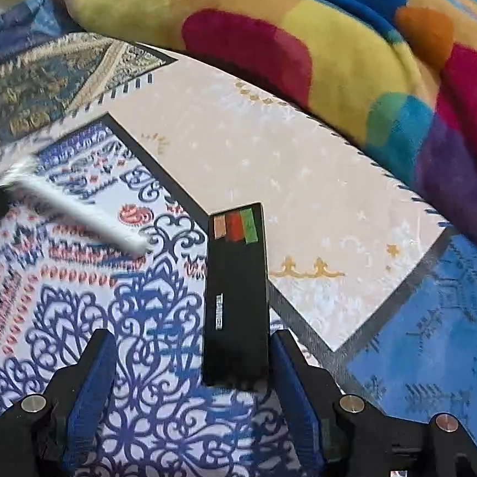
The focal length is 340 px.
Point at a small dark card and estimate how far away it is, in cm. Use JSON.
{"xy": [236, 299], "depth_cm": 12.8}
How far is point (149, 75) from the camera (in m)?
0.227
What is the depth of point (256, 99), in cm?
19.8
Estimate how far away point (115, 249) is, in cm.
15.1
